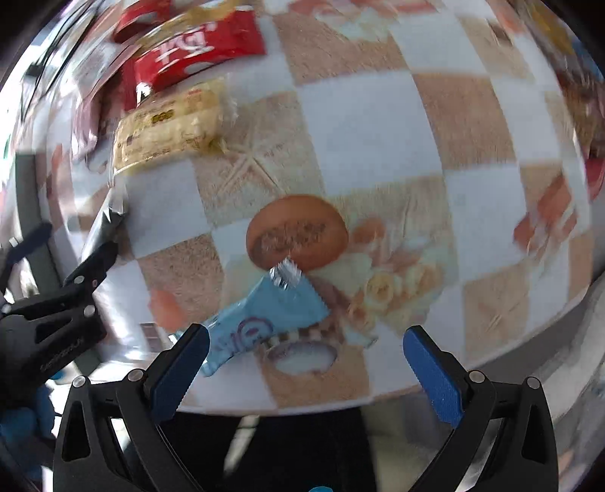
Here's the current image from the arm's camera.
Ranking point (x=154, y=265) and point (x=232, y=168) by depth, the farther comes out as point (x=154, y=265).
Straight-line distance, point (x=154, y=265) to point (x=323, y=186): 13.9 cm.
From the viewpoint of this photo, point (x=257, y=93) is 11.8 cm away.
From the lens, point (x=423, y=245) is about 14.1 cm away.
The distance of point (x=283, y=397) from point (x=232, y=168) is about 18.8 cm.
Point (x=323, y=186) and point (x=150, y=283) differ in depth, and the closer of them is point (x=323, y=186).
